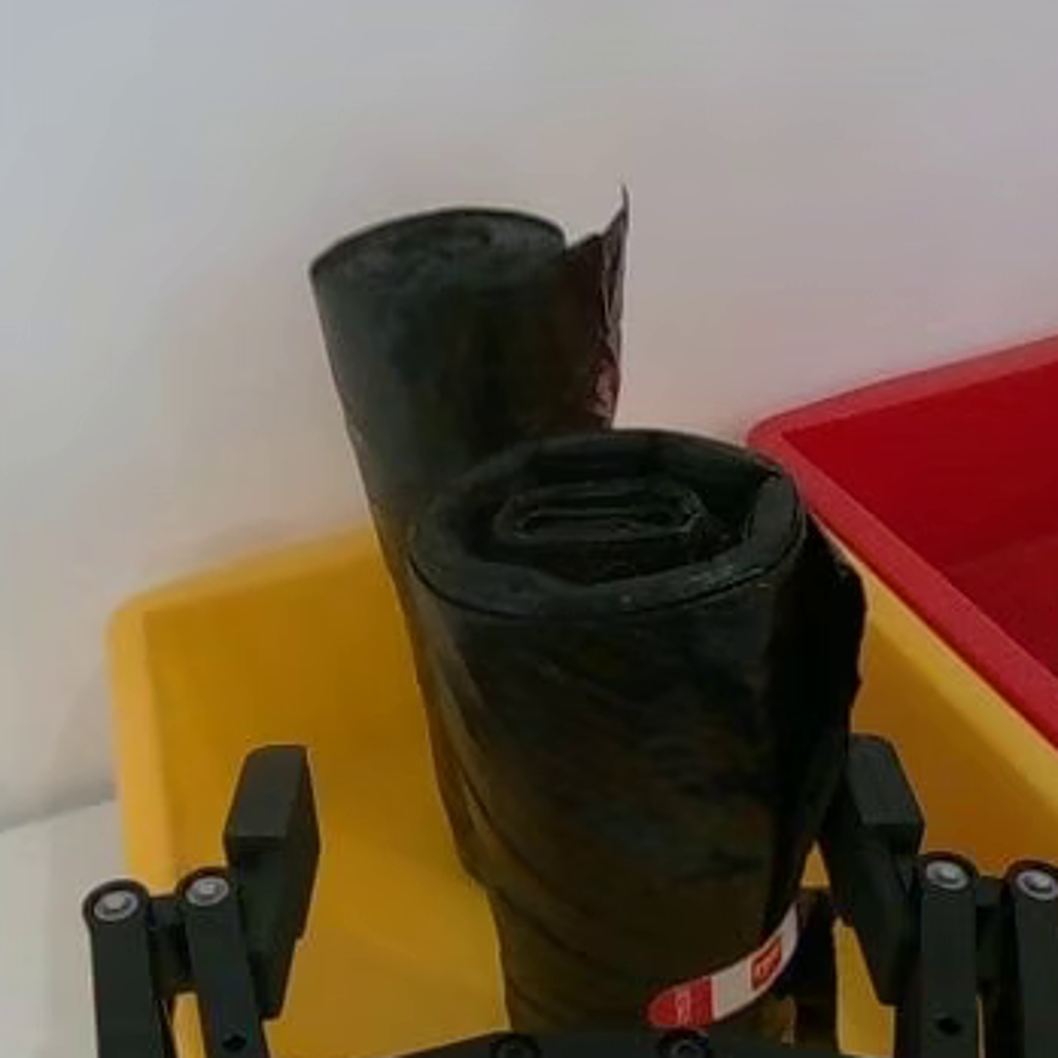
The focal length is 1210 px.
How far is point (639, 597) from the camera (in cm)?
13.2
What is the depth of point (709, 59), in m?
0.307
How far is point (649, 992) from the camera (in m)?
0.171
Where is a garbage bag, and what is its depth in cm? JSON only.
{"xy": [636, 606], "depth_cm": 13.1}
